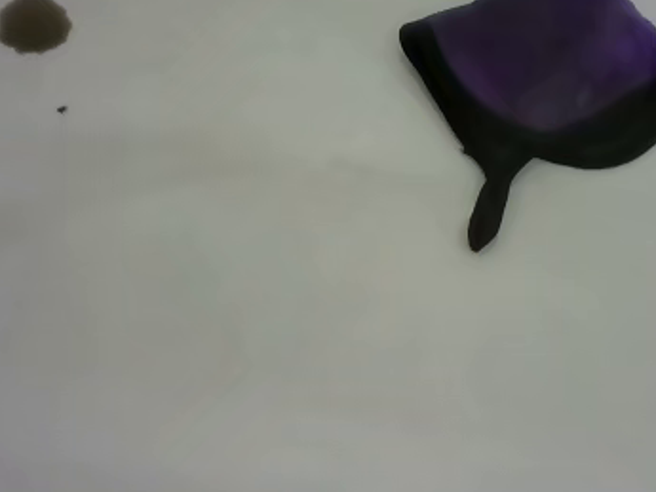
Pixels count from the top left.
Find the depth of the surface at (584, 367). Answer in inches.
It's 19.8 in away.

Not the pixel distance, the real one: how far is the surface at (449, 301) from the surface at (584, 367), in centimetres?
My estimate is 6.6 cm.

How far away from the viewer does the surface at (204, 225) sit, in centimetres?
About 54.1 cm from the camera.

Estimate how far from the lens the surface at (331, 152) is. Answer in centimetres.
Looks like 56.0 cm.

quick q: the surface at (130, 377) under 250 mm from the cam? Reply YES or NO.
NO

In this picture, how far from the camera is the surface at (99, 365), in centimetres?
Somewhere near 50.6 cm.

